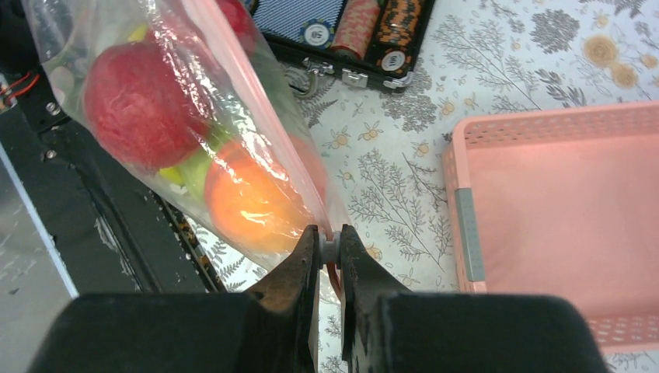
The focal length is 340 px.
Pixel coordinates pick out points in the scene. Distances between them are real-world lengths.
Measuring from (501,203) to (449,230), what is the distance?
0.065m

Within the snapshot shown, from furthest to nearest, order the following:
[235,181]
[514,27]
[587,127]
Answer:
[514,27] → [587,127] → [235,181]

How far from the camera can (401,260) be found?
0.365 meters

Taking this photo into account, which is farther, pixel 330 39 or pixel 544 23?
pixel 544 23

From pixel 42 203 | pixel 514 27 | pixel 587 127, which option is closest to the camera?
pixel 587 127

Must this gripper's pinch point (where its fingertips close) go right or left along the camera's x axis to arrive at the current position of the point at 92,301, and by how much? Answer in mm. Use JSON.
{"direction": "left", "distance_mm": 23}

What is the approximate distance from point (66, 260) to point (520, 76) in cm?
56.1

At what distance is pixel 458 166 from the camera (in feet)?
0.974

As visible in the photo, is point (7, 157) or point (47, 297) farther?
point (7, 157)

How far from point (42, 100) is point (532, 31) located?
598 mm

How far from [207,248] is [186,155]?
0.214 metres

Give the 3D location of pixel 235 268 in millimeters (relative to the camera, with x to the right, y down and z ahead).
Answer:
(-105, 85, 365)

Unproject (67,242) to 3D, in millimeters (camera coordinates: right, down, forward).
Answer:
(-294, 58, 368)

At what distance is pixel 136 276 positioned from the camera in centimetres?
36.3

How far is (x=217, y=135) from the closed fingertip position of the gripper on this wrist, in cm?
7.5

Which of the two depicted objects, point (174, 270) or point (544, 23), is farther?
point (544, 23)

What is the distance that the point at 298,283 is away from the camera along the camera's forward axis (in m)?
0.083

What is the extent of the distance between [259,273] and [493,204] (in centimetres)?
26.8

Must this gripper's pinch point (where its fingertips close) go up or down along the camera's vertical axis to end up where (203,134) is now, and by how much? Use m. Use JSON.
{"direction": "up", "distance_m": 0.047}

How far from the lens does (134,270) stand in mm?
364

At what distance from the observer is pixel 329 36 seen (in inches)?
14.97

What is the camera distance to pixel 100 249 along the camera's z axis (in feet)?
1.205

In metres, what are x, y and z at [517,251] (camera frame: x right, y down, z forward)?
(0.200, 0.066, 0.362)

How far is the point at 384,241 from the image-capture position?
36.9cm

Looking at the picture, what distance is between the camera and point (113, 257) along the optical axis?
366 millimetres

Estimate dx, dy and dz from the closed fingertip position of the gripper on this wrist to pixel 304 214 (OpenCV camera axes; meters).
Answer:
(-0.012, -0.007, 0.006)

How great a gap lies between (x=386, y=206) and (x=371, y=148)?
0.068 meters
